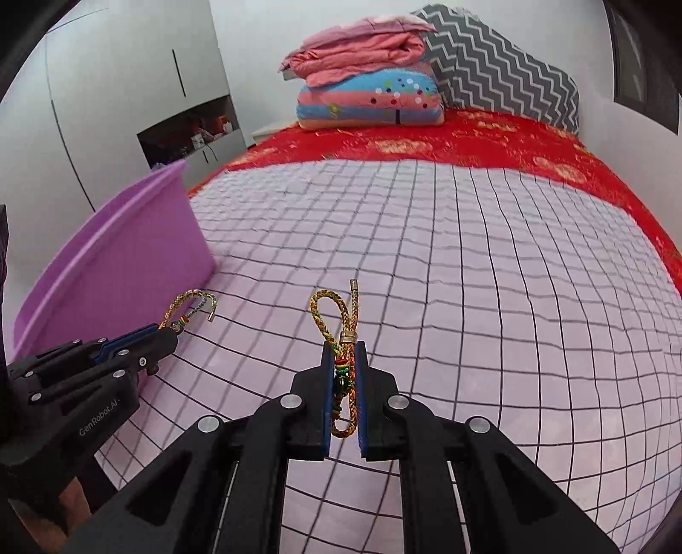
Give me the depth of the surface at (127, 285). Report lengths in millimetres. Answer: 231
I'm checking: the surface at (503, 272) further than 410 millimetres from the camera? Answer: No.
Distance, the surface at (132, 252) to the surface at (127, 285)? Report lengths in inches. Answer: 1.6
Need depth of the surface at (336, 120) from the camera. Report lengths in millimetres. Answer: 949
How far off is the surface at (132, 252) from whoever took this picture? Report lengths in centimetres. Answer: 23.2
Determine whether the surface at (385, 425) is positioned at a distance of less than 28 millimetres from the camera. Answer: No.
